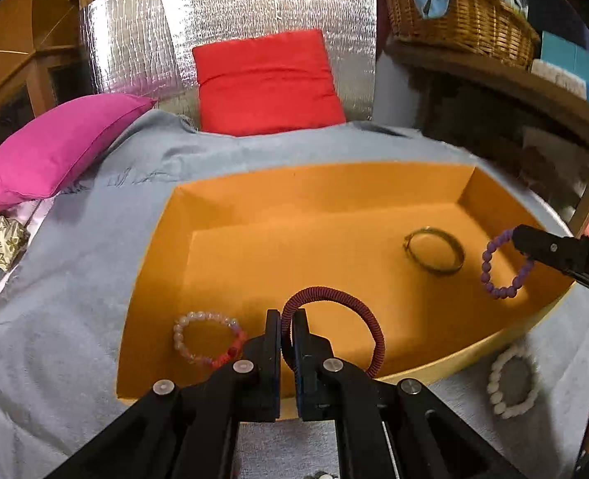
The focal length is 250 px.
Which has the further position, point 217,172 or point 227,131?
point 227,131

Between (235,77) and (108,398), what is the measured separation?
0.74 metres

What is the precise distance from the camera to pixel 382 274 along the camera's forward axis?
8.17 inches

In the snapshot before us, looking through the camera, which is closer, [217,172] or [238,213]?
[238,213]

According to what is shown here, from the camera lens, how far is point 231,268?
0.22 meters

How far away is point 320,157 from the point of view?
404 millimetres

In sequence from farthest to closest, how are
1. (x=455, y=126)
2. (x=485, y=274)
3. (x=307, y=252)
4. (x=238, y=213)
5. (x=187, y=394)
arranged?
(x=455, y=126)
(x=238, y=213)
(x=307, y=252)
(x=485, y=274)
(x=187, y=394)

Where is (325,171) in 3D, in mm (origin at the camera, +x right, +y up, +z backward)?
(30, 66, -241)

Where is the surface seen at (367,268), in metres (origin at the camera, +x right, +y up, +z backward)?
(0.064, -0.025, -0.214)

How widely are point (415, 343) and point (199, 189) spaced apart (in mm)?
231

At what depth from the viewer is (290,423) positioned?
0.414ft

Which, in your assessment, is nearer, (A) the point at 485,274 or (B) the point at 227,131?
(A) the point at 485,274

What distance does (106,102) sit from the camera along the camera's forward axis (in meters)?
0.35

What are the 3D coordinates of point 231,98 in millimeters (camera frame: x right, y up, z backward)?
(-161, 377, -585)

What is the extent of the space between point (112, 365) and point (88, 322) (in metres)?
0.06

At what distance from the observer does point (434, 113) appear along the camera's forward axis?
82.5 centimetres

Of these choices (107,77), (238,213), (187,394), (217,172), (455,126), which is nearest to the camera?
(187,394)

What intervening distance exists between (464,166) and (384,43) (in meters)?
0.75

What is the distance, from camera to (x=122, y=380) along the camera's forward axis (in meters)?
0.09

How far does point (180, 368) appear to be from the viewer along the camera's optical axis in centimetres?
14.8

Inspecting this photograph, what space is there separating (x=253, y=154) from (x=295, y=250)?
0.26 m

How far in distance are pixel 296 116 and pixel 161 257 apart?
0.55 m

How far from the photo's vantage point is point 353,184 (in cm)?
25.4
